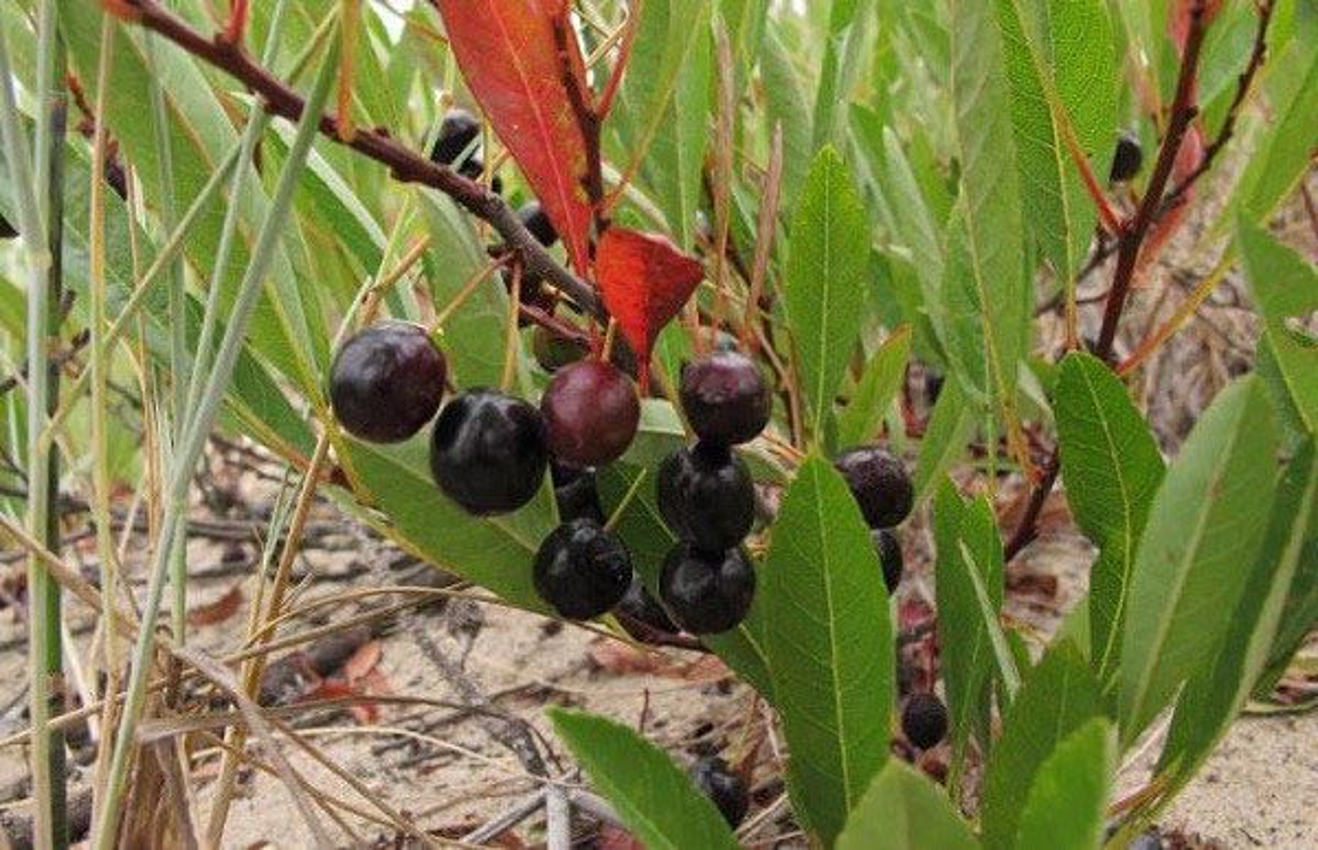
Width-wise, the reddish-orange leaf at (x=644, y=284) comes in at 12 millimeters.
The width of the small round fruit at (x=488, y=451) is 13 millimeters.
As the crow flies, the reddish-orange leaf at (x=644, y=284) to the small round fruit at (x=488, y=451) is 26 millimeters.
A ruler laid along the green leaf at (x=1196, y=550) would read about 39 millimeters.
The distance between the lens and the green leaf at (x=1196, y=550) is 209 millimeters.
